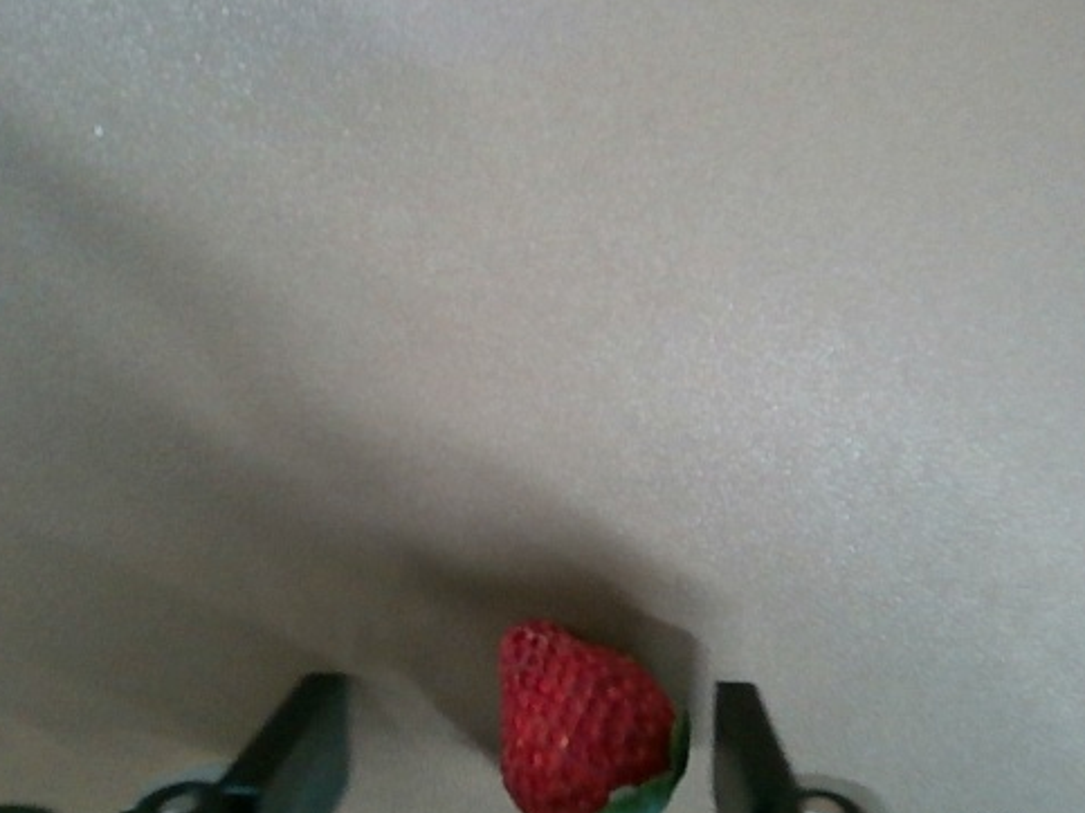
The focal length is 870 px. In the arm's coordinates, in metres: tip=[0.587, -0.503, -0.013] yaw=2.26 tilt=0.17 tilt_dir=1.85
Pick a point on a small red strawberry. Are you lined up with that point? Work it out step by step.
Small red strawberry: pixel (591, 735)
Where the gripper would land: (531, 749)
Gap right in the image ≈ 0.008 m
Gap up in the image ≈ 0.017 m
Image right, in the arm's axes = (cos(yaw), sin(yaw)) = (cos(2.26), sin(2.26)) = (-0.636, 0.772)
Image up, in the arm's axes = (-sin(yaw), cos(yaw)) = (-0.772, -0.636)
Move = gap right × image right + gap up × image up = 0.008 × (-0.636, 0.772) + 0.017 × (-0.772, -0.636) = (-0.018, -0.005) m
Goal = tip + move = (0.587, -0.503) + (-0.018, -0.005) = (0.569, -0.508) m
Length of the move = √((-0.018)² + (-0.005)²) = 0.019 m
Lined up (within 0.02 m)? 0.019 < 0.02, so yes
